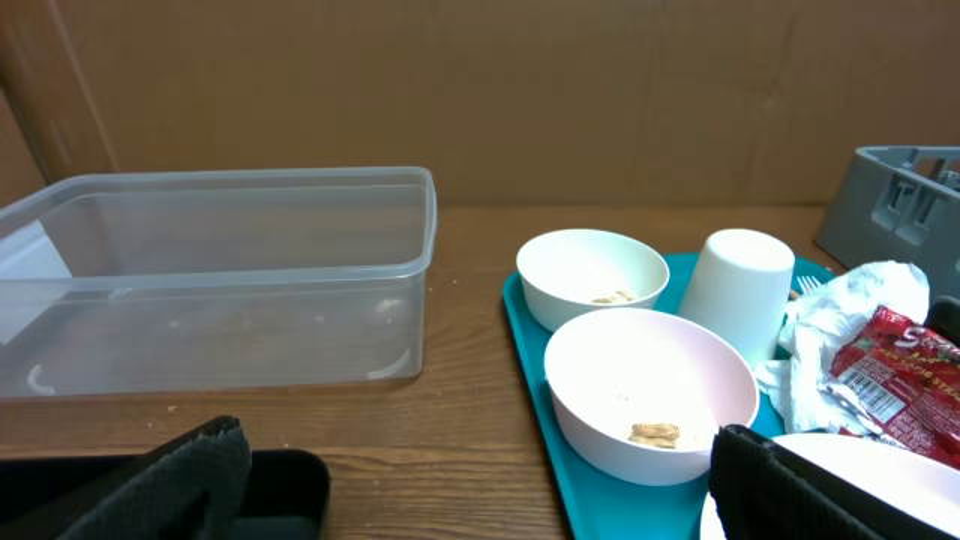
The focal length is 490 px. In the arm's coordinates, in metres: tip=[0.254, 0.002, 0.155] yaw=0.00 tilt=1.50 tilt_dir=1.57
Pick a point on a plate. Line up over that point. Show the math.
Plate: pixel (900, 456)
Where the gripper would land: below the image
Offset right in the image ≈ 0.221 m
Offset up in the image ≈ 0.105 m
Image right, in the arm's axes = (cos(yaw), sin(yaw)) = (cos(0.00), sin(0.00)) = (1.000, 0.000)
Image up, in the arm's axes = (-sin(yaw), cos(yaw)) = (0.000, 1.000)
Move = offset right × image right + offset up × image up = 0.221 × (1.000, 0.000) + 0.105 × (0.000, 1.000) = (0.221, 0.105) m
Goal = tip + move = (0.254, 0.002) + (0.221, 0.105) = (0.475, 0.107) m
Distance to move = √(0.221² + 0.105²) = 0.245 m
Lined up already (within 0.02 m)? 0.245 ≥ 0.02, so no
